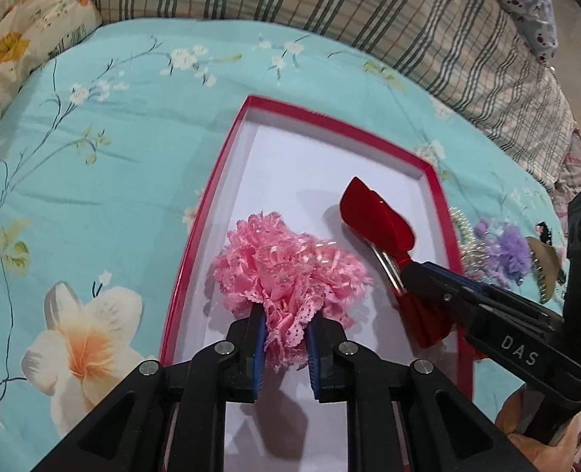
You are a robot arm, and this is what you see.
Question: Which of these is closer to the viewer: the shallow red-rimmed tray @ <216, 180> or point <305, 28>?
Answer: The shallow red-rimmed tray @ <216, 180>.

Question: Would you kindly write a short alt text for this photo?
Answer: A black gripper reaches over a white, red-edged tray holding a ruffled pink item and a dark red item on floral fabric.

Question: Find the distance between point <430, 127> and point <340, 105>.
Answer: ~161 mm.

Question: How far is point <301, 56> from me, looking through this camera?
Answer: ~256 mm.

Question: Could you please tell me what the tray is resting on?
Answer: The tray is resting on a light blue-green fabric with a floral pattern.

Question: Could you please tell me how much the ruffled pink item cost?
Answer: Sorry, the photo can't show its price.

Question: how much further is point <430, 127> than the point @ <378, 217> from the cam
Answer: ~136 mm.

